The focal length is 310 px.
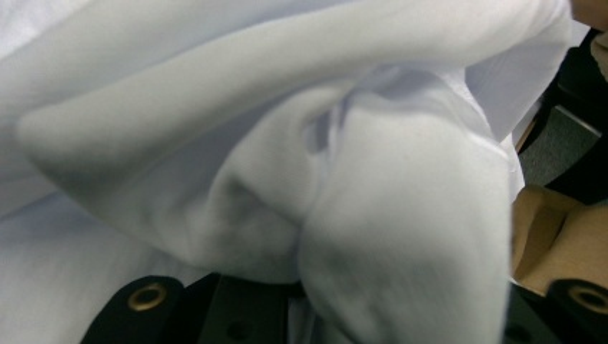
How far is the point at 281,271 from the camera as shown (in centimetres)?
7.1

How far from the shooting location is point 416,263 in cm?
6.1

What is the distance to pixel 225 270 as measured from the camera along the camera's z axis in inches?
2.83

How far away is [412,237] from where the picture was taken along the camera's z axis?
0.06 metres

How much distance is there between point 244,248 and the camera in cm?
7.1
